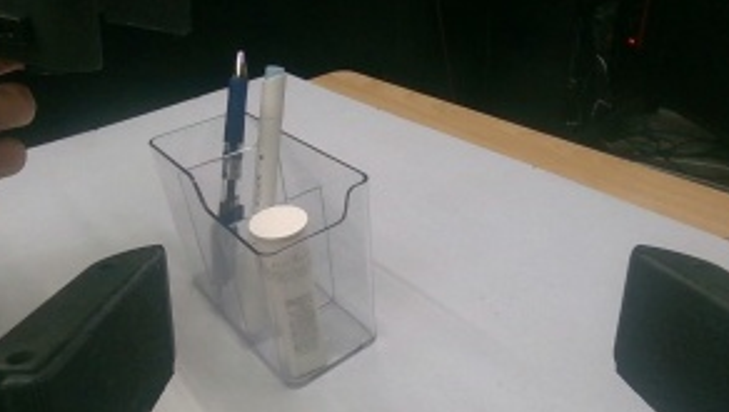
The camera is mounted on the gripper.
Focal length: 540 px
I want to know how far pixel <138, 176> is from the camera. Reply in plain English.
Looks like 500 millimeters.
Give me the range from the camera to pixel <510, 93>. Reply in plain English.
1770 millimeters or so.
Of pixel <308, 96> and pixel <181, 213>, which has the smaller depth? Reply in plain English.
Pixel <181, 213> is closest.
Say how far pixel <138, 176> is from pixel <510, 93>. Reply in plain English.
Roughly 1473 millimeters.
Guess how far pixel <383, 31> is from the lens. Reply in plain English.
I'd estimate 1550 millimeters.
Report the depth value at pixel <480, 83>. Reply in plain English.
Roughly 1792 millimeters from the viewpoint.
